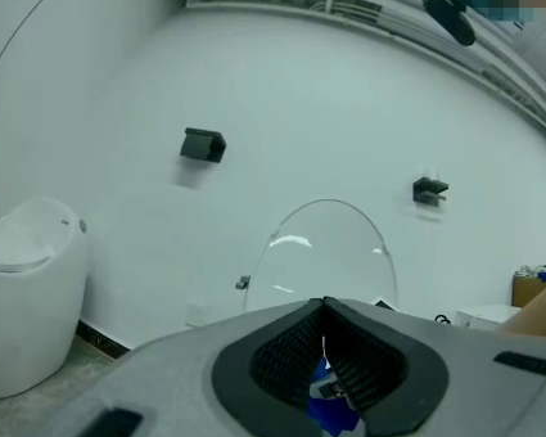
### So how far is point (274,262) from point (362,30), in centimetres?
199.8

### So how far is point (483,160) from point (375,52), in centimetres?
117.1

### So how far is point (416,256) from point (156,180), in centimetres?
128.3

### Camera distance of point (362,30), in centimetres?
111.9

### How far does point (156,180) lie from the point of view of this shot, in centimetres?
88.5

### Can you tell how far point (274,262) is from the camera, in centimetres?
46.6

